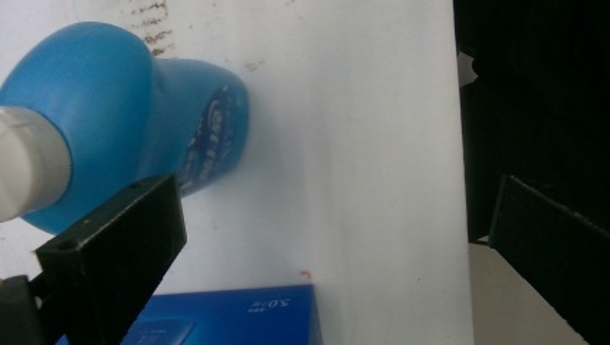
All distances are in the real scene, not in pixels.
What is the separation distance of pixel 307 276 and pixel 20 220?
0.28m

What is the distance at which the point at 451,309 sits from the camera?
282 millimetres

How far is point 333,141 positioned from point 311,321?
14.4 cm

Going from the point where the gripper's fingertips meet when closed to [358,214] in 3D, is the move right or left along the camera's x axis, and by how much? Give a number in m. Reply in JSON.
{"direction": "right", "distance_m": 0.037}

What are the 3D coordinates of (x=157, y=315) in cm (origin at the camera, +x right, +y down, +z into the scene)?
(-12.7, 12.2, 26.6)

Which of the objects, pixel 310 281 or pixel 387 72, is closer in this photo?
pixel 387 72

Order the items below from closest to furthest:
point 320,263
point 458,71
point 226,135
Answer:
point 226,135
point 458,71
point 320,263

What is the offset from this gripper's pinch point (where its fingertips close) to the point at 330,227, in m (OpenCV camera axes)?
(0.012, 0.041, 0.163)

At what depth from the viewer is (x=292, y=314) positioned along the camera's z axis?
0.24 m

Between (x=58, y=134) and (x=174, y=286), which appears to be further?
(x=174, y=286)

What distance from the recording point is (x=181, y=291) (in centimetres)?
29.9

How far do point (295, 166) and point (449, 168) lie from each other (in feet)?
0.42

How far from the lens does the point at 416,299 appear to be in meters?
0.28

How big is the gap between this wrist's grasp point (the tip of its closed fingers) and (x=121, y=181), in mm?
76

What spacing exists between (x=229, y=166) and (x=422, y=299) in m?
0.21

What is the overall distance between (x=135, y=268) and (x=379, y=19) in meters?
0.24

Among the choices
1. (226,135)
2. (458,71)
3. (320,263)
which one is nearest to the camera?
(226,135)

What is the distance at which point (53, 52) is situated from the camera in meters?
0.10

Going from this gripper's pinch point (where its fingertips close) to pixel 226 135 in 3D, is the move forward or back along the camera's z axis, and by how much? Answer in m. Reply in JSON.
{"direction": "forward", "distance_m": 0.100}

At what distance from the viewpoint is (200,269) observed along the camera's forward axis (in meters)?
0.29

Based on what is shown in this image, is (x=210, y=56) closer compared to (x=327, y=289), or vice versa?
(x=210, y=56)

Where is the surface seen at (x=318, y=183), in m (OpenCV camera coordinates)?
(0.012, 0.009, 0.270)

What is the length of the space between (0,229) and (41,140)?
31.7cm

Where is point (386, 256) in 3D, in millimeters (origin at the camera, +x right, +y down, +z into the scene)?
(72, 75, 277)

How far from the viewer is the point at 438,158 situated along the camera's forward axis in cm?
25.9

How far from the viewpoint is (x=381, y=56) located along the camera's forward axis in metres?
0.25

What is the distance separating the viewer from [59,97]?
3.88 inches
